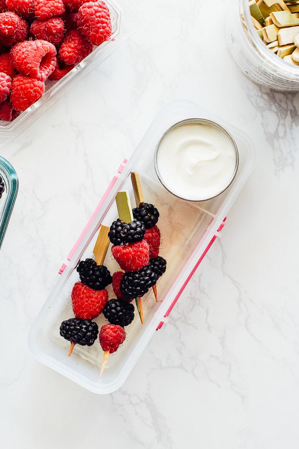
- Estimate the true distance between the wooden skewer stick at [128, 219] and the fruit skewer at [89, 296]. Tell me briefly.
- About 6.0 cm.
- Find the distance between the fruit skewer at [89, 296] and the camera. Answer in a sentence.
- That's 34.5 cm.
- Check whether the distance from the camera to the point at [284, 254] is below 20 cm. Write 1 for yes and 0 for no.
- 0
